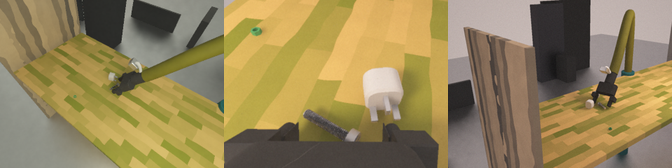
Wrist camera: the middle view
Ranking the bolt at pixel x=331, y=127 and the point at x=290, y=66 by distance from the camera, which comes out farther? The point at x=290, y=66
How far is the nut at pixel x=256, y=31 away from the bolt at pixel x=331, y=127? About 19.8 cm
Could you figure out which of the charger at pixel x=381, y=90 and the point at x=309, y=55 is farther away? The point at x=309, y=55
